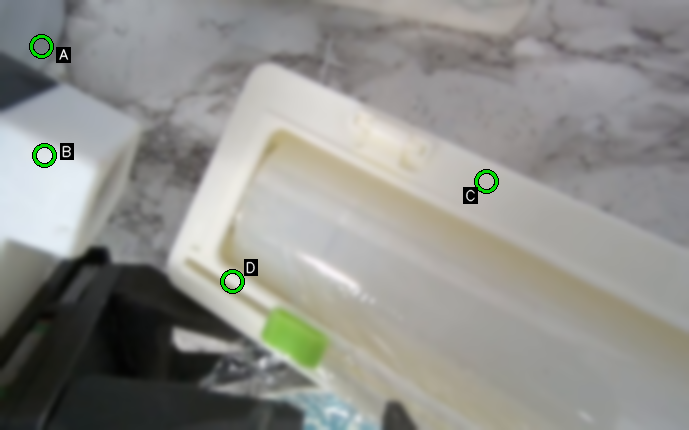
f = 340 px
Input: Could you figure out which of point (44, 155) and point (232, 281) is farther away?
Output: Point (232, 281).
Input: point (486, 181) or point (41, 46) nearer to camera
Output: Point (486, 181) is closest.
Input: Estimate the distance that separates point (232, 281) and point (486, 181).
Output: The distance is about 3.7 inches.
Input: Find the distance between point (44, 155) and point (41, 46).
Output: Roughly 10.2 inches.
